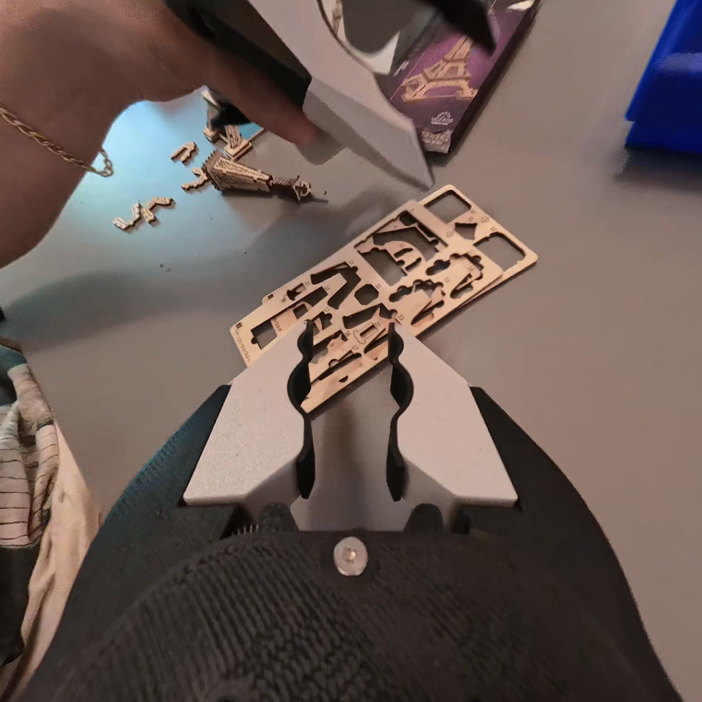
If I drew a straight line from pixel column 23, row 294 to the wooden tower spire at column 243, row 174, how long would it be? -> ~27.6 cm.
Could you figure out which of pixel column 90, row 40 and the wooden tower spire at column 243, row 174 is farther away? -> The wooden tower spire at column 243, row 174.
Which is nearer to us in this shot, pixel column 286, row 491 or pixel column 368, row 523? -> Pixel column 286, row 491.
Of pixel column 542, row 363 and pixel column 83, row 457, is the latter farther from the camera? Return a boolean. -> True
Please tell me the depth of pixel column 23, row 294 as seen from the camera. -> ~31.5 cm.
Give the depth of pixel column 658, row 590 relative to the camera. -> ~11.5 cm.
